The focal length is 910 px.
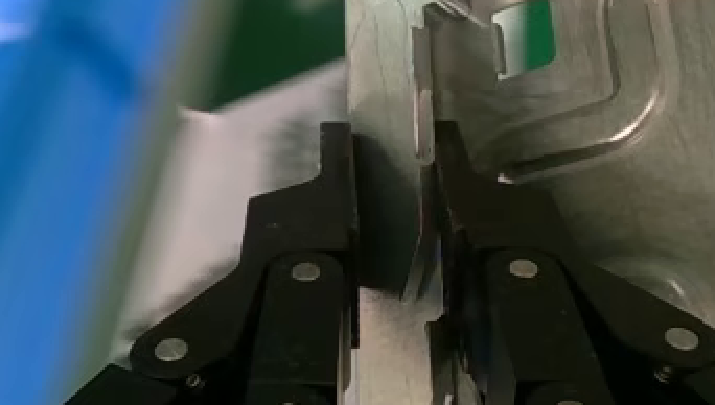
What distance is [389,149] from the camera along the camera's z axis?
0.161 m

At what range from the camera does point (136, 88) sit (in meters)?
0.302

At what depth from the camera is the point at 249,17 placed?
7.989 feet

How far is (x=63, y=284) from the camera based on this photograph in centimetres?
26.3

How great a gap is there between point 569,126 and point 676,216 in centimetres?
2.5

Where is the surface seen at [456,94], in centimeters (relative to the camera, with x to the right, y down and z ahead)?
(1.9, -2.1, 17.3)

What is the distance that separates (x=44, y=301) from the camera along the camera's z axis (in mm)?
255

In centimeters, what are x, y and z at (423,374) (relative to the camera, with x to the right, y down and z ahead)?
(1.0, 2.7, 14.7)

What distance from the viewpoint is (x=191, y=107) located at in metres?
0.325

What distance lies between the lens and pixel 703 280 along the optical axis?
15.3cm

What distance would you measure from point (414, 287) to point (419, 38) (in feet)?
0.150

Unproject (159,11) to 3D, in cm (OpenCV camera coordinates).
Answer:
(-7.2, -7.0, 32.5)

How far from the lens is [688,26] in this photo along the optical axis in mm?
160

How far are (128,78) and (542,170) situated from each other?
0.568 feet

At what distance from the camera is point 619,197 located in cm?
16.2
